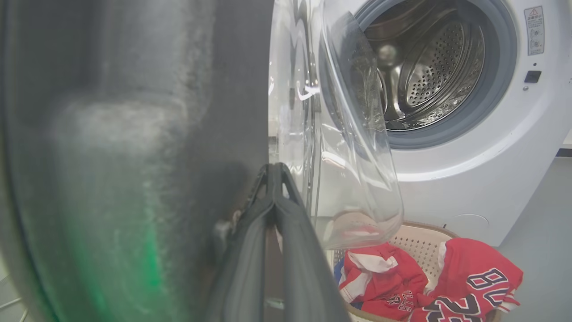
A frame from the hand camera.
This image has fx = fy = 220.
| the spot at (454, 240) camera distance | 43cm |
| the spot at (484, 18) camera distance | 37cm |
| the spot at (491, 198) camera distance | 51cm |
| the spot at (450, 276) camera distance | 40cm |
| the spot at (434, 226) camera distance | 51cm |
